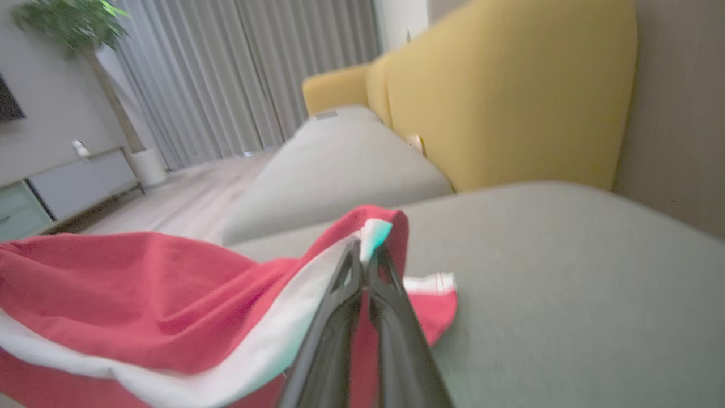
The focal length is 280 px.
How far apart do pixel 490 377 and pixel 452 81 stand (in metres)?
0.583

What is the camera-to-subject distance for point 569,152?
0.528m

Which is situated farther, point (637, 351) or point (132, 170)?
point (132, 170)

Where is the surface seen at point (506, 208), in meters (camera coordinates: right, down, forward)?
(0.194, -0.025, 0.376)

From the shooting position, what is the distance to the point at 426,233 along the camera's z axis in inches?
13.75

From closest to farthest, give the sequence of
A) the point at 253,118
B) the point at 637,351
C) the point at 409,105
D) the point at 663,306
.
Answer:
1. the point at 637,351
2. the point at 663,306
3. the point at 409,105
4. the point at 253,118

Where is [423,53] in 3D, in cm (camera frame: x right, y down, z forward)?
(16.7, -47.8, 76.3)

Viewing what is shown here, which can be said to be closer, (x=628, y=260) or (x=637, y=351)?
(x=637, y=351)

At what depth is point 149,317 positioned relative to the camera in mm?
158

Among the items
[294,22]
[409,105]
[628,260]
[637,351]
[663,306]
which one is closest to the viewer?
[637,351]

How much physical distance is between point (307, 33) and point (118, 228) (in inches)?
107.07

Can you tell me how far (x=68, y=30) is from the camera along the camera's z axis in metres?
2.201

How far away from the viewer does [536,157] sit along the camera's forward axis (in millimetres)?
531

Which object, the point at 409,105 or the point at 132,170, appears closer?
the point at 409,105

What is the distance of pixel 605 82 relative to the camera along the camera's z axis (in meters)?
0.472

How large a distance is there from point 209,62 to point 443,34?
3484 mm

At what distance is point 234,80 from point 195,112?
2.054ft

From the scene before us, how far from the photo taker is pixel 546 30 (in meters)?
0.438

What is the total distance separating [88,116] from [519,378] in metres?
3.792

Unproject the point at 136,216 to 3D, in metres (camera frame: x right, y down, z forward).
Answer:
(-1.699, -0.076, 2.058)

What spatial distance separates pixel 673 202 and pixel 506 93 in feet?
1.180

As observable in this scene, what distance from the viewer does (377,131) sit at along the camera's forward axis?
3.720ft

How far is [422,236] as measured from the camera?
346mm
